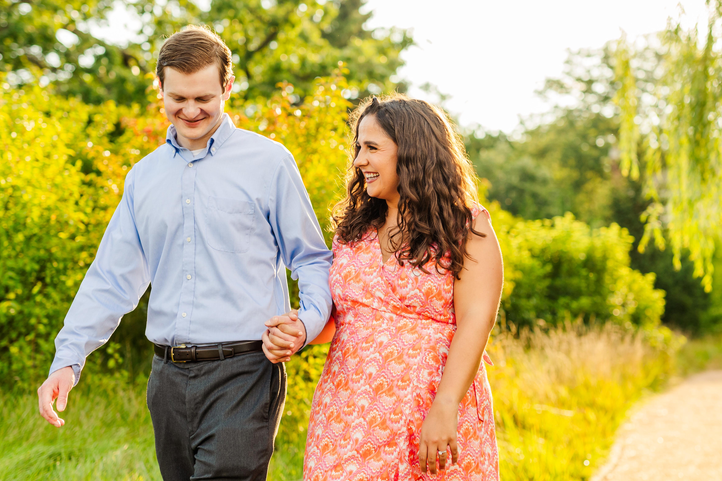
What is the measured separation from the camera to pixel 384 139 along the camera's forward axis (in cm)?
242

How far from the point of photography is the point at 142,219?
2.48 metres

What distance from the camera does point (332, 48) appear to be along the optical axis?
1475cm

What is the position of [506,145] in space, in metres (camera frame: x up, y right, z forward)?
(3.68, 5.64, 28.60)

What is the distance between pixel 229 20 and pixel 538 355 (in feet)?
22.7

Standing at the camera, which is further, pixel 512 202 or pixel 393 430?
pixel 512 202

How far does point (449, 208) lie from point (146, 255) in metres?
1.01

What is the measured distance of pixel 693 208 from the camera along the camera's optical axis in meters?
5.44

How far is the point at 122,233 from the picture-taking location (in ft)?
8.32

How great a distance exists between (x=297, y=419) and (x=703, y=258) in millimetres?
3352

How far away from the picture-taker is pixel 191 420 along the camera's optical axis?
2.29 m

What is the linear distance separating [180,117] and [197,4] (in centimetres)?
1041

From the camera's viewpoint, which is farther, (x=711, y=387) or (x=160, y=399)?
(x=711, y=387)

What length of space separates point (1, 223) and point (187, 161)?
412 centimetres

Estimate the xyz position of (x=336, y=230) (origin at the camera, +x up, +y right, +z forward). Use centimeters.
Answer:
(4, -8, 263)

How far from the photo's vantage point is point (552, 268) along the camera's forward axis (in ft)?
44.3

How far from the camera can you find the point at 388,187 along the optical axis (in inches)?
95.6

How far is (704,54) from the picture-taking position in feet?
17.0

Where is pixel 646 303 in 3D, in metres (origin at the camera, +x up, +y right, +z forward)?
(-1.23, 5.53, 14.13)

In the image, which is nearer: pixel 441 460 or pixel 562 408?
pixel 441 460

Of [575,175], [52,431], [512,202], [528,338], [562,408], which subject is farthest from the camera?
[575,175]

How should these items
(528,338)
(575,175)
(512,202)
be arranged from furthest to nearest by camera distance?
(575,175) > (512,202) > (528,338)

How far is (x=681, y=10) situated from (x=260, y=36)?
818cm
